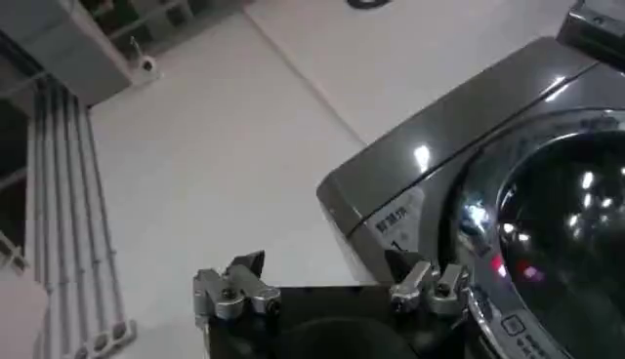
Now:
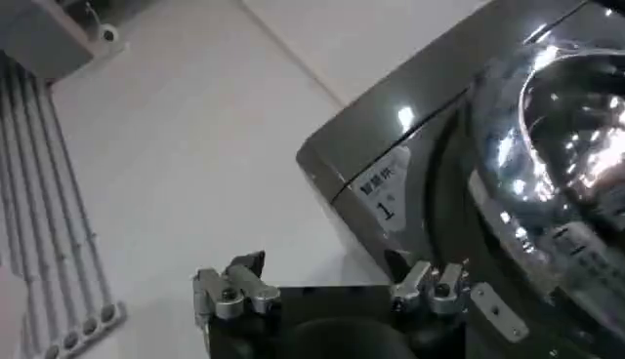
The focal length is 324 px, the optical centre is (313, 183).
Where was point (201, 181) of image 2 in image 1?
[221, 207]
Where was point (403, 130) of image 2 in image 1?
[421, 170]
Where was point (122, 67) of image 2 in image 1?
[156, 95]
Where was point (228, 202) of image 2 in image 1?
[244, 228]
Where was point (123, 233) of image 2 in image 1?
[142, 252]
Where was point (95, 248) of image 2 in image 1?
[113, 265]
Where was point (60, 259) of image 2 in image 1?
[79, 274]
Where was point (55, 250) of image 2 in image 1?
[76, 264]
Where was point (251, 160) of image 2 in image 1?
[270, 189]
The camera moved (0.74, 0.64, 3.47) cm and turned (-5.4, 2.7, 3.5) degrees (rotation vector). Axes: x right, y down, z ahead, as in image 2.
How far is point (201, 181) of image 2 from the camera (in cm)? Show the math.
In image 1: (221, 207)
Lens distortion: small
Corrected for the turn = (221, 207) rotated by (5.4, -2.7, -3.5) degrees = (205, 183)
Parallax in x = 205 - 201 = 4 px, too small to triangulate
Depth by eye ~ 158.9 cm
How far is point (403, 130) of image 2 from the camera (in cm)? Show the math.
In image 1: (421, 170)
Lens distortion: small
Corrected for the turn = (421, 170) rotated by (5.4, -2.7, -3.5) degrees = (403, 134)
Parallax in y = 134 - 130 = 4 px, too small to triangulate
Depth by eye ~ 59.6 cm
